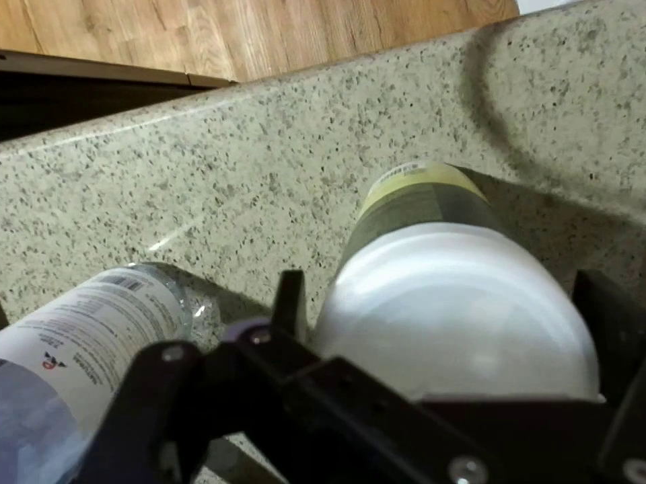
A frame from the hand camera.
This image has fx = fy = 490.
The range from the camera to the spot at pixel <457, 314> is 12.9 centimetres.
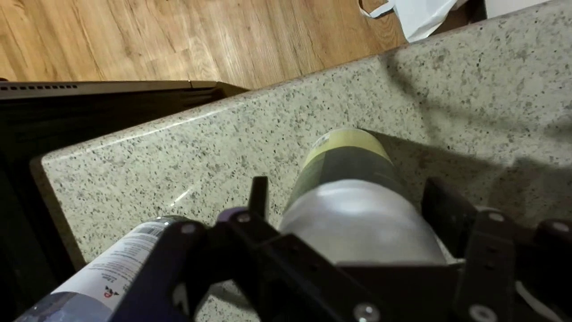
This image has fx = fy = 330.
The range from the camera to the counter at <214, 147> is 36.2 centimetres.
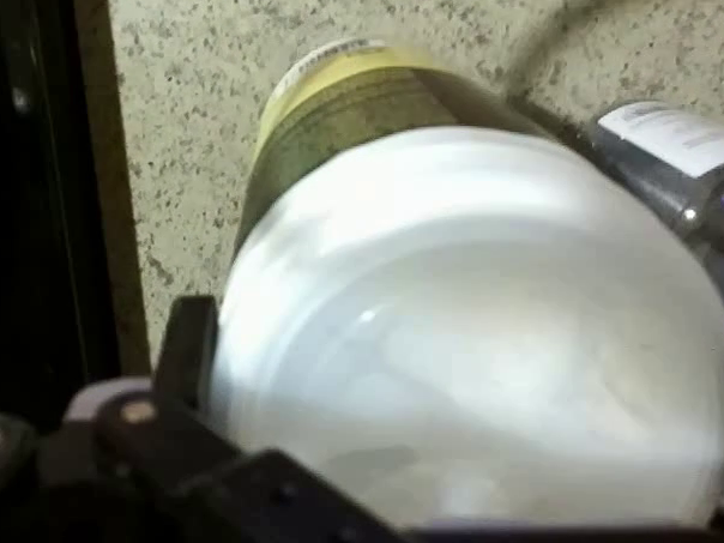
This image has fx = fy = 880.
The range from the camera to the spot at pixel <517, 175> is 13.4 centimetres.
